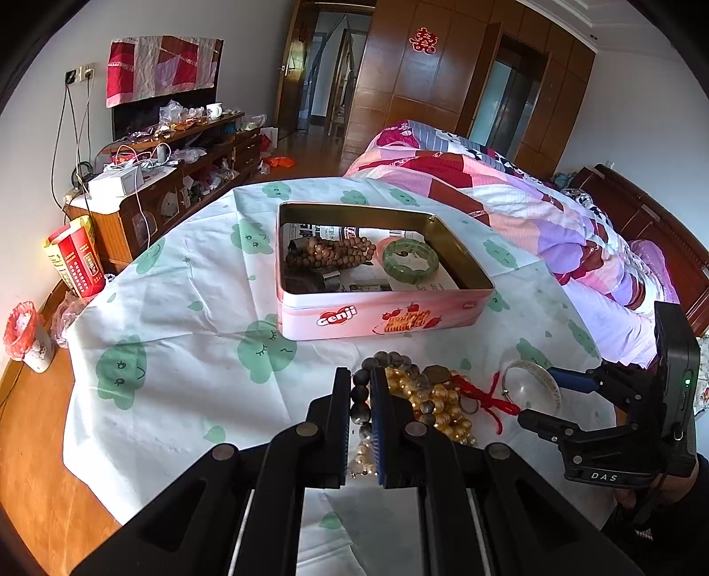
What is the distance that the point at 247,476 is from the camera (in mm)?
62

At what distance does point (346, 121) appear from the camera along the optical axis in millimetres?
2739

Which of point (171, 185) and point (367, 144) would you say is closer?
point (171, 185)

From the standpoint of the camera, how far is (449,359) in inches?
8.87

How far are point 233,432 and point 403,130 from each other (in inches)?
61.50

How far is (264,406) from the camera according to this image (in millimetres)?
162

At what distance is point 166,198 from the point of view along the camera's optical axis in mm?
962

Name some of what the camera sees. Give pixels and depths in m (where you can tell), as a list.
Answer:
- dark beads [360,395]: 0.118 m
- red box [78,262]
- green bangle [410,262]
- open pink Genji tin [381,315]: 0.212 m
- patchwork quilt [510,195]: 0.726 m
- cluttered wooden cabinet [169,177]: 0.888 m

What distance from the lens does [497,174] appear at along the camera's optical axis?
811 mm

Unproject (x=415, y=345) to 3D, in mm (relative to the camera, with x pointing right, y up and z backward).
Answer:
(50, -34, -230)

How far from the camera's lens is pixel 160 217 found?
0.941 m

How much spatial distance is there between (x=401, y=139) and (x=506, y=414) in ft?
4.530

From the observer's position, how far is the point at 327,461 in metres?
0.067

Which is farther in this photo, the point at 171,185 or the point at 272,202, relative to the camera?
the point at 171,185

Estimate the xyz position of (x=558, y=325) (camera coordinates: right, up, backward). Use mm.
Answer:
(264, -27, -287)

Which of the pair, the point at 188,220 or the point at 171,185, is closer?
the point at 188,220

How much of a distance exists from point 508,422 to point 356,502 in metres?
0.140

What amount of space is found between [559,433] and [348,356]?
0.174 m
